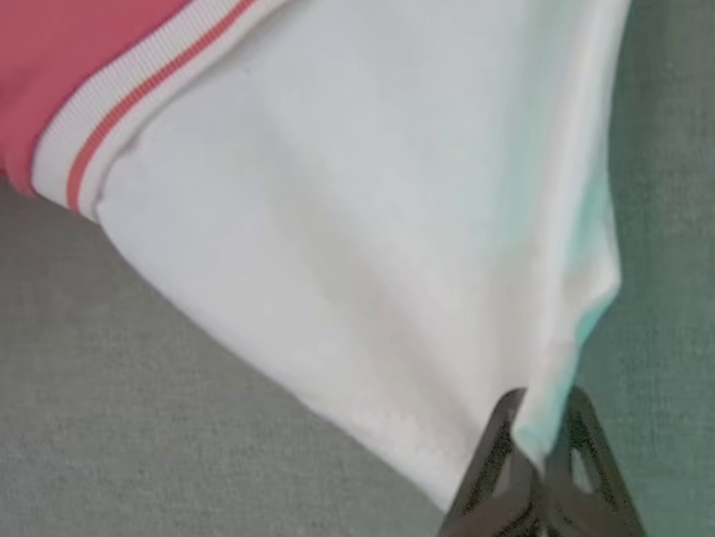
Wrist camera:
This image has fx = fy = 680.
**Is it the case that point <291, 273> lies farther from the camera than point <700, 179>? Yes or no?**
yes

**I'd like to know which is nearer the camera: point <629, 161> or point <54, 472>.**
point <629, 161>

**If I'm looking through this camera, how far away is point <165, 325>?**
around 0.241m

